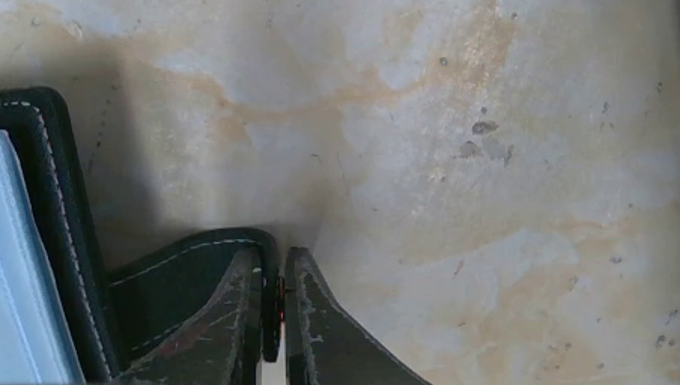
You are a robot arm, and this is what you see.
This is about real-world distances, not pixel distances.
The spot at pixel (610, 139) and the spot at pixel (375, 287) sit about six centimetres from each other.
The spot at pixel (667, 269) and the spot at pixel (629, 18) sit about six centimetres from each other.
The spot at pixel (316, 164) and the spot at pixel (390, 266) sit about three centimetres from each other.
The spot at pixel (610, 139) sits fourteen centimetres from the camera.
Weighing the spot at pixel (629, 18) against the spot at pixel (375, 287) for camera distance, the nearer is the spot at pixel (629, 18).
